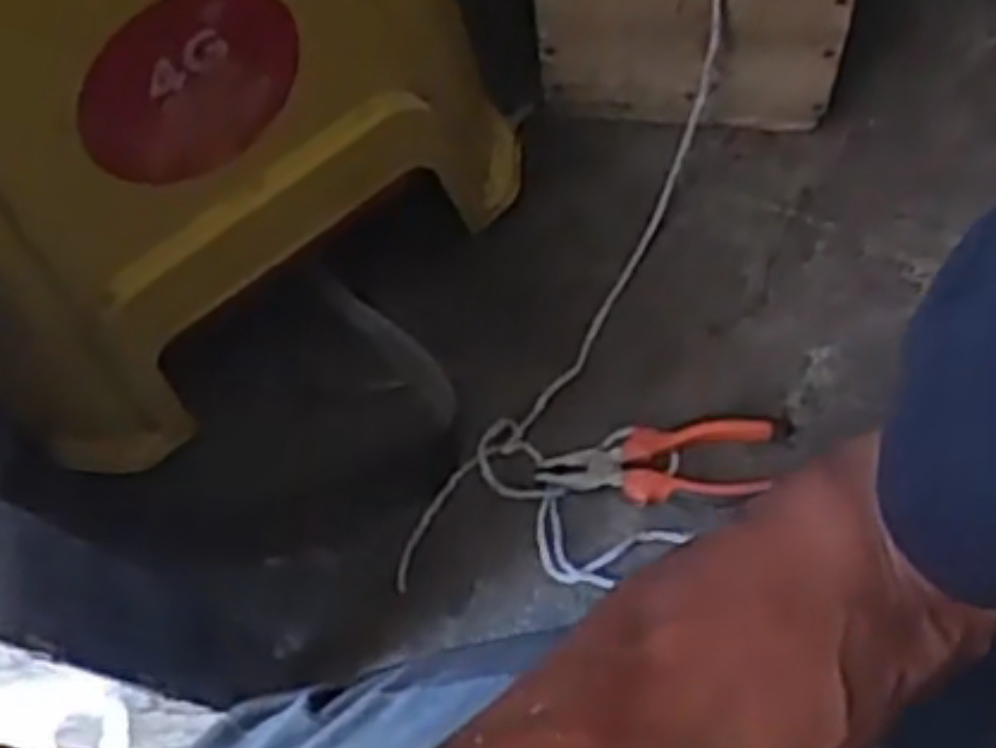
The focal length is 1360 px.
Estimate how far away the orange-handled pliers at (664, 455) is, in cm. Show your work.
Edges: (546, 459), (787, 450)
Physical span across the line of sight ≈ 15.8 cm
Span in the image = √((787 − 546)² + (459 − 450)²) = 241 px
Depth = focal length × physical span / span in the image = 1360 × 15.8 / 241 = 89.2 cm
